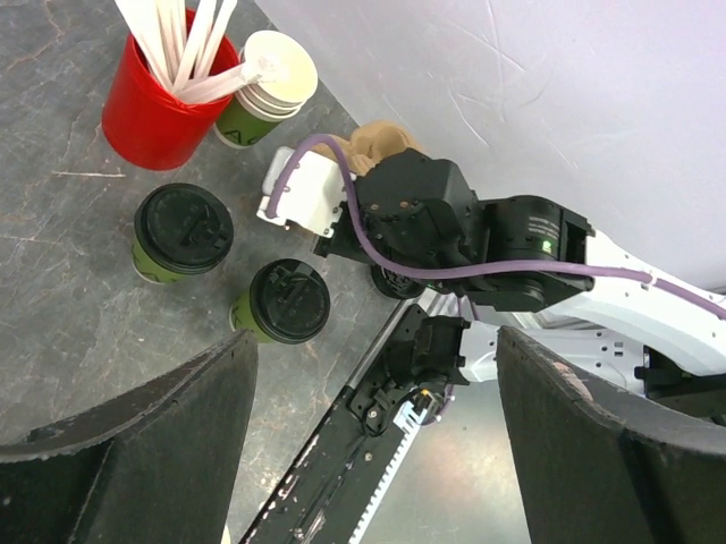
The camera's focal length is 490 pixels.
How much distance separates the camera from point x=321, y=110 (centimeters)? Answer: 75.7
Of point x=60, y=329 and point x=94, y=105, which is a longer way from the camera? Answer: point x=94, y=105
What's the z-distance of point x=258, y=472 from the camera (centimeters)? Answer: 56.1
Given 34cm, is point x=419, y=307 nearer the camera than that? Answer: No.
